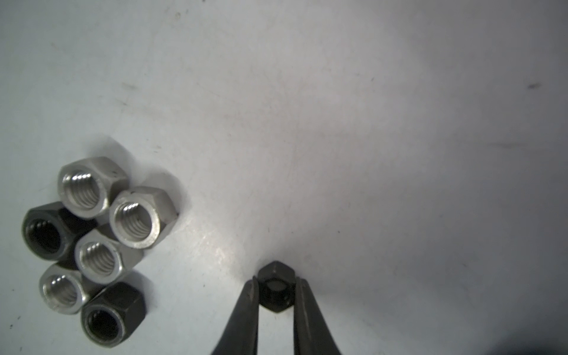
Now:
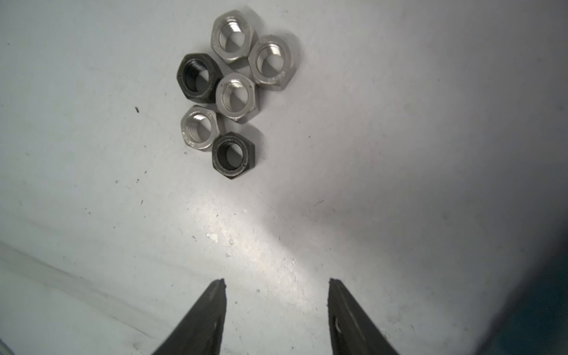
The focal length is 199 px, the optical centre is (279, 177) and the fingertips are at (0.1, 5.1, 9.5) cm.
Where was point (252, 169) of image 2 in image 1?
[143, 320]
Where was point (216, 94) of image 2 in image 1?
[75, 256]
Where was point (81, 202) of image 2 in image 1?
out of view
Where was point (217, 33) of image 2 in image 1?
[64, 192]
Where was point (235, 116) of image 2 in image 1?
[104, 281]
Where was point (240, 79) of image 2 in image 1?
[101, 242]
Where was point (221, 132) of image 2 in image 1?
[89, 295]
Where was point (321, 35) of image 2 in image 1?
[204, 177]
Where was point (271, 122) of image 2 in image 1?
[158, 269]
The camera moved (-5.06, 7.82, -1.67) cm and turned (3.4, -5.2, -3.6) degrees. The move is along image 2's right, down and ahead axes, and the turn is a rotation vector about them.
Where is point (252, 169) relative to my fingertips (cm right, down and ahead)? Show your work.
In image 1: (143, 320)
Lens distortion: small
Without the rotation = (143, 320) rotated by (-3.4, 5.2, 3.6) degrees = (154, 321)
Shift in y = 321 - 169 = 152 px
Pixels from centre = 321 - 177 = 144 px
Depth = (focal length * move down - pixels from centre * move ahead) / shift = (199 * 7.82 - 144 * (-1.67)) / 152 = (1556.18 - (-240.48)) / 152 = 1796.66 / 152 = 11.8 cm
Right of the camera = (x - centre x) * depth / focal length = (252 - 279) * 11.8 / 199 = -1.6 cm
Down from the camera = (y - centre y) * depth / focal length = (169 - 177) * 11.8 / 199 = -0.5 cm
Offset = (right, down, depth) - fingertips = (-1.6, -0.5, 11.8) - (0.1, 5.1, 9.5) = (-1.7, -5.6, 2.3) cm
Between the fingers? no
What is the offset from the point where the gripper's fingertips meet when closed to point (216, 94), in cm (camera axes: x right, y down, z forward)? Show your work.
In image 1: (75, 256)
Lens distortion: small
Without the rotation = (75, 256) rotated by (-3.4, 5.2, 3.6) degrees = (101, 251)
Shift in y = 251 - 94 = 157 px
Pixels from centre = 251 - 177 = 74 px
Depth = (focal length * move down - pixels from centre * move ahead) / shift = (199 * 7.82 - 74 * (-1.67)) / 157 = (1556.18 - (-123.58)) / 157 = 1679.76 / 157 = 10.7 cm
Right of the camera ≈ -3.4 cm
Down from the camera ≈ -4.2 cm
Offset = (right, down, depth) - fingertips = (-3.4, -4.2, 10.7) - (0.1, 5.1, 9.5) = (-3.5, -9.3, 1.2) cm
Between the fingers? no
